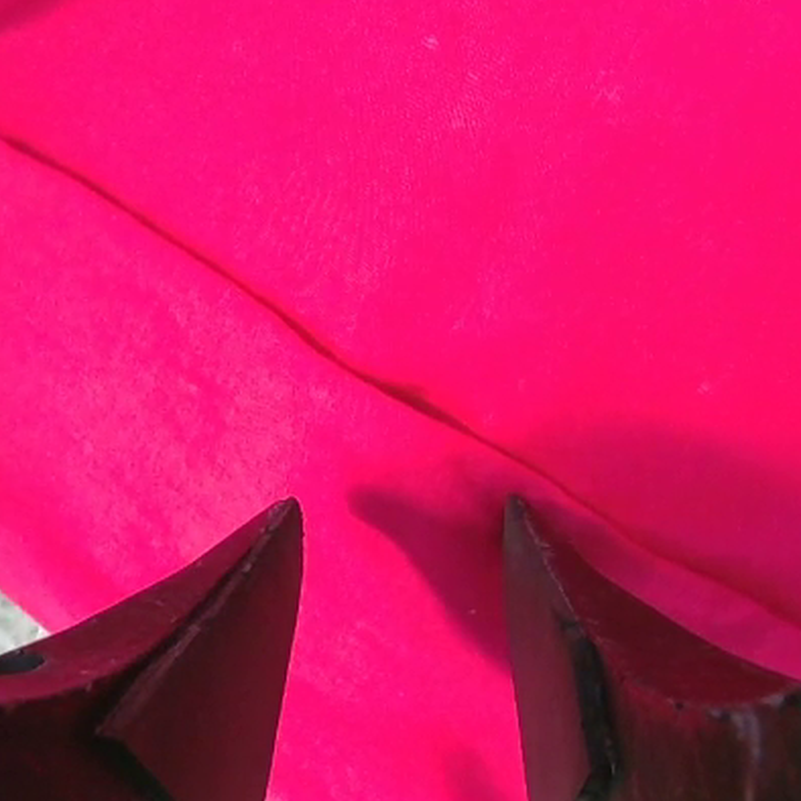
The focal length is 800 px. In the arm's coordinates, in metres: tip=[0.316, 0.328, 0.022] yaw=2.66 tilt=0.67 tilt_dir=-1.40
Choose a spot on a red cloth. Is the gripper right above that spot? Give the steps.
Red cloth: at (659, 238)
Spot straight below the gripper: (409, 513)
Gap right in the picture ≈ 0.041 m
Gap up in the picture ≈ 0.054 m
Picture right, in the arm's axes = (cos(yaw), sin(yaw)) = (cos(2.66), sin(2.66)) = (-0.886, 0.463)
Picture up, in the arm's axes = (-sin(yaw), cos(yaw)) = (-0.463, -0.886)
Move = gap right × picture right + gap up × picture up = 0.041 × (-0.886, 0.463) + 0.054 × (-0.463, -0.886) = (-0.061, -0.029) m
Goal = tip + move = (0.316, 0.328) + (-0.061, -0.029) = (0.255, 0.299) m
Distance to move = √((-0.061)² + (-0.029)²) = 0.068 m
Lined up (within 0.02 m)? 0.068 ≥ 0.02, so no
